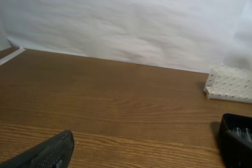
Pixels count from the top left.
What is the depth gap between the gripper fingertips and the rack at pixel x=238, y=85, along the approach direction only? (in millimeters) 339 mm.
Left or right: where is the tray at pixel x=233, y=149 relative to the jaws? Right.
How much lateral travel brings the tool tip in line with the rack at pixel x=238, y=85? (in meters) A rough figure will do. 0.27 m to the right.
